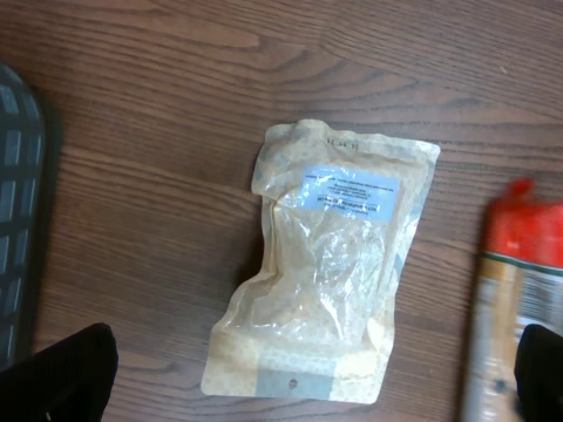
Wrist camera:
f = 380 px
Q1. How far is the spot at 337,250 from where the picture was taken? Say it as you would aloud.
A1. eleven inches

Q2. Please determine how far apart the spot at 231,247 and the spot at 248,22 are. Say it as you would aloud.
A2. seven inches

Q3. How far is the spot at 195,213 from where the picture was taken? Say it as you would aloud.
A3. thirteen inches

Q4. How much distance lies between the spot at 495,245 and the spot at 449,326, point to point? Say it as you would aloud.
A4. three inches

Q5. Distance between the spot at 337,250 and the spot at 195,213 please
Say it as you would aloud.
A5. five inches

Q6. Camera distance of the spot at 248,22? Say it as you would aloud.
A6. twelve inches

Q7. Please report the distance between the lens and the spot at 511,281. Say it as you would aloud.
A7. twelve inches

